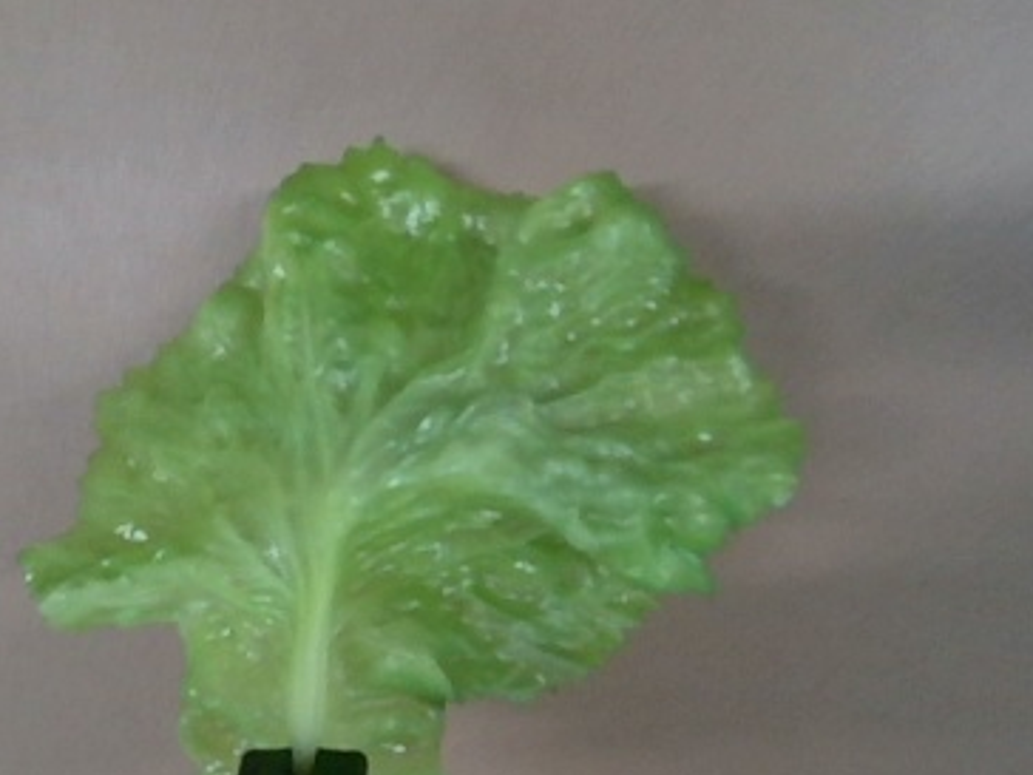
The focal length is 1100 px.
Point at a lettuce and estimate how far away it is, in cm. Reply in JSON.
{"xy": [463, 421], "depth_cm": 18.2}
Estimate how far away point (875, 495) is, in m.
0.237
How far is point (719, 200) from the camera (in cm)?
23.0
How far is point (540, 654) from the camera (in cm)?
18.1
